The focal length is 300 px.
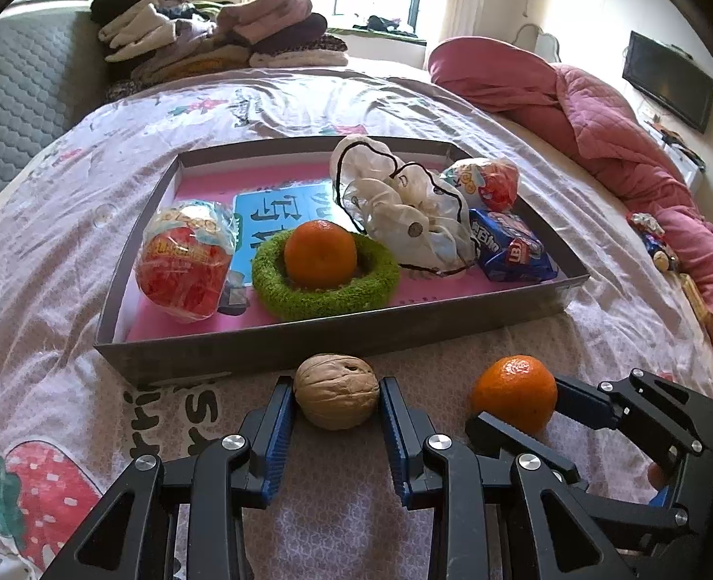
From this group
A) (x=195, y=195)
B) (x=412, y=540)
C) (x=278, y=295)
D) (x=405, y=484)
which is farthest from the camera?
(x=195, y=195)

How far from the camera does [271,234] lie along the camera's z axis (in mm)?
201

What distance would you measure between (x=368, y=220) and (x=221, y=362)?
0.349ft

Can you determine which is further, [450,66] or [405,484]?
[450,66]

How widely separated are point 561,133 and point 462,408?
2.589 feet

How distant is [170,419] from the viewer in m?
0.109

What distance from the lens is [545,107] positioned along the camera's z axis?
1.887 ft

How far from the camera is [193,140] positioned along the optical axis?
12.31 inches

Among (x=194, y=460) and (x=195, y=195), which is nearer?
(x=194, y=460)

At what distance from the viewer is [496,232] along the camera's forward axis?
183 millimetres

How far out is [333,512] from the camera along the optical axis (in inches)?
3.67

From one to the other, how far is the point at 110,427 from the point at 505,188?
0.302 m

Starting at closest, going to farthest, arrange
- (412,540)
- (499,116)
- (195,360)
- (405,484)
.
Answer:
(405,484), (412,540), (195,360), (499,116)

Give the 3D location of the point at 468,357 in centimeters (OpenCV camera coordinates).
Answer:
(6.2, 3.6, 15.3)

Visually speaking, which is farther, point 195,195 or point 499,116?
point 499,116

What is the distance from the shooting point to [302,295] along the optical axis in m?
0.140

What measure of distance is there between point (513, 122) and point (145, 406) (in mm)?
927

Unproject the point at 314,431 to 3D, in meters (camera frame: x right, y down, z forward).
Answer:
(-0.018, 0.060, 0.116)

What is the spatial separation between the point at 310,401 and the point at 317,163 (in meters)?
0.252

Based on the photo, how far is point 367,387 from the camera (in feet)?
0.345

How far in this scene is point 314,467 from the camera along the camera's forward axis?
10.6cm

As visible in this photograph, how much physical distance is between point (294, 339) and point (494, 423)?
0.295ft

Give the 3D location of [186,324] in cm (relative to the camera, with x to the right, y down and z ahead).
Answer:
(-8.9, 1.7, 13.9)
